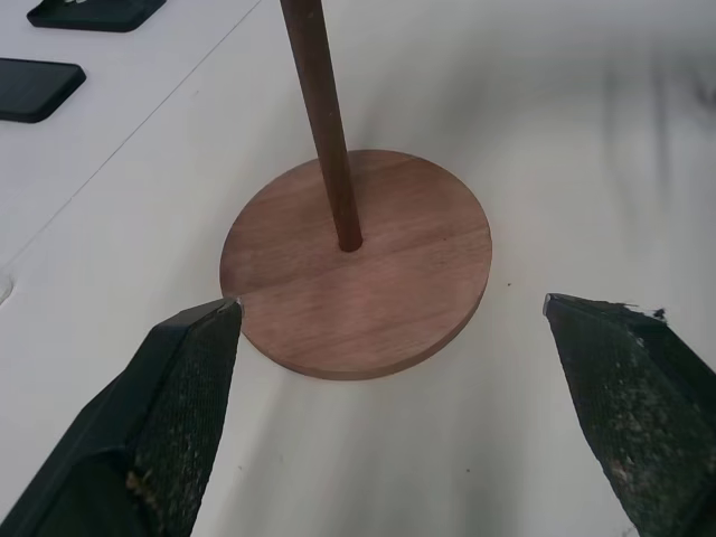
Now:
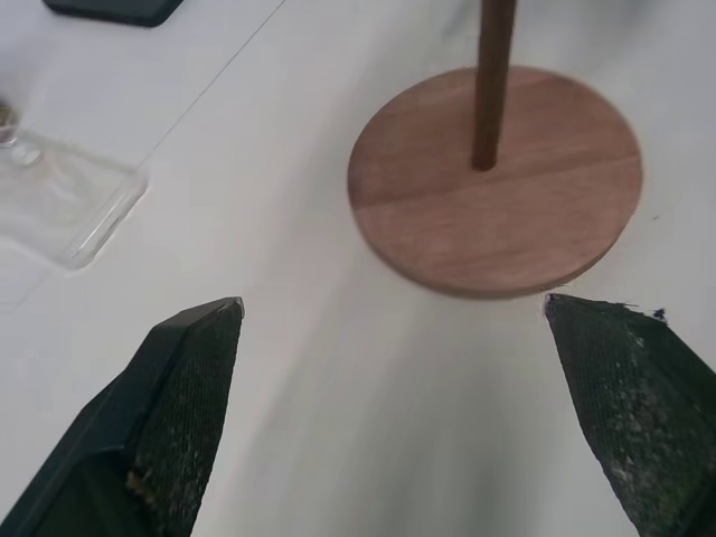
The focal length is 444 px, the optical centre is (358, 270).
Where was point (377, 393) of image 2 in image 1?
[250, 494]
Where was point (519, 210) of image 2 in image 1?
[383, 288]
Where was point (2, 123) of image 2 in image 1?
out of view
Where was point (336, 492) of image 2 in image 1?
out of view
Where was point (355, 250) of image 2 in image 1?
hidden
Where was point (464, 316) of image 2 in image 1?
[337, 399]
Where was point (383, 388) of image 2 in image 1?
[256, 488]
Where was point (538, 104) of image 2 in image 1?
[398, 185]
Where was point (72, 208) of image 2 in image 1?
out of view
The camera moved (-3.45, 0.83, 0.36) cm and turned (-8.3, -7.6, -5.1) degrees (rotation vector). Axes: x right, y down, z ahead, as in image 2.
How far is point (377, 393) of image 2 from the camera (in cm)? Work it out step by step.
Match in image 1: (250, 494)
Lens distortion: small
Corrected for the turn = (250, 494) rotated by (8.3, 7.6, 5.1) degrees = (300, 407)
Disparity in x = 300 − 377 = -77 px
Pixels from centre = 300 − 358 = -58 px
Depth = (focal length × move right − pixels from centre × move ahead) ÷ disparity = (444 × (-3.45) − (-58) × 0.36) ÷ (-77) = (-1531.8 − (-20.88)) ÷ (-77) = -1510.92 ÷ (-77) = 19.6 cm
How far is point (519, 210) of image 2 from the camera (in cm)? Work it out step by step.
Match in image 1: (383, 288)
Lens distortion: small
Corrected for the turn = (383, 288) rotated by (8.3, 7.6, 5.1) degrees = (444, 228)
Disparity in x = 444 − 519 = -75 px
Pixels from centre = 444 − 358 = 86 px
Depth = (focal length × move right − pixels from centre × move ahead) ÷ disparity = (444 × (-3.45) − 86 × 0.36) ÷ (-75) = (-1531.8 − 30.96) ÷ (-75) = -1562.76 ÷ (-75) = 20.8 cm
